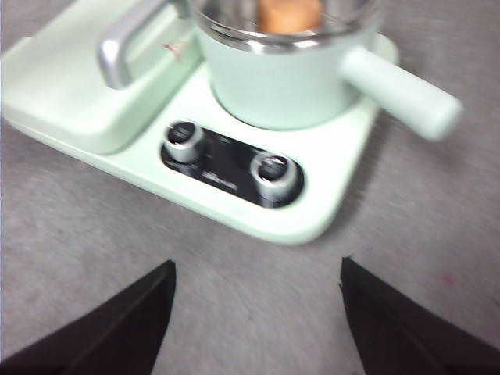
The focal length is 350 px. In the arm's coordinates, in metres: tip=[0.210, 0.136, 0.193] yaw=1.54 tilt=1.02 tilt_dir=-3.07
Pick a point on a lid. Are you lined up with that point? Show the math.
Lid: at (56, 94)
Where the gripper would land if it went straight down: (291, 366)
Gap right in the image ≈ -0.191 m
Gap up in the image ≈ 0.204 m
Image right, in the arm's axes = (cos(yaw), sin(yaw)) = (cos(1.54), sin(1.54)) = (0.031, 1.000)
Image up, in the arm's axes = (-sin(yaw), cos(yaw)) = (-1.000, 0.031)
Move = gap right × image right + gap up × image up = -0.191 × (0.031, 1.000) + 0.204 × (-1.000, 0.031) = (-0.210, -0.185) m
Goal = tip + move = (0.210, 0.136) + (-0.210, -0.185) = (0.000, -0.049) m
Length of the move = √((-0.210)² + (-0.185)²) = 0.280 m
Lined up (within 0.02 m)? 0.280 ≥ 0.02, so no
